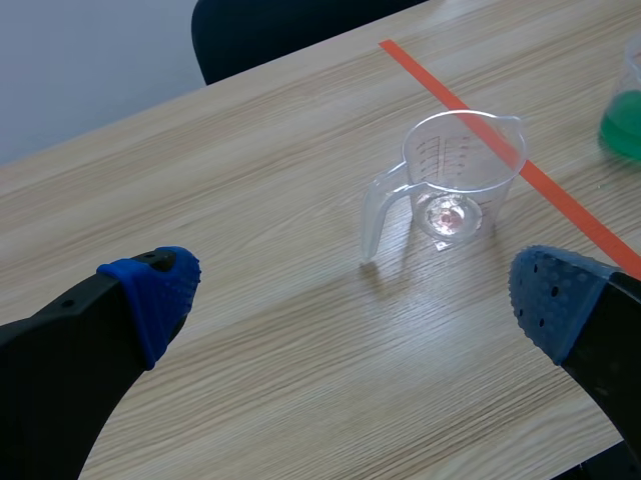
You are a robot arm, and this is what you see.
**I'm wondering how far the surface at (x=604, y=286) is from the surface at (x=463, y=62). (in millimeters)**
About 513mm

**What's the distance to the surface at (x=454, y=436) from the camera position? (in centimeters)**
About 27.0cm

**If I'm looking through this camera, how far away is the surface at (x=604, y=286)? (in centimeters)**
About 7.7cm

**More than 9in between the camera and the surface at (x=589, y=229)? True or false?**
True

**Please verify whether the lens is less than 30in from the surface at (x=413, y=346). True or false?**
True

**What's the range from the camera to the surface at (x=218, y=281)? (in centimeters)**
About 37.6cm

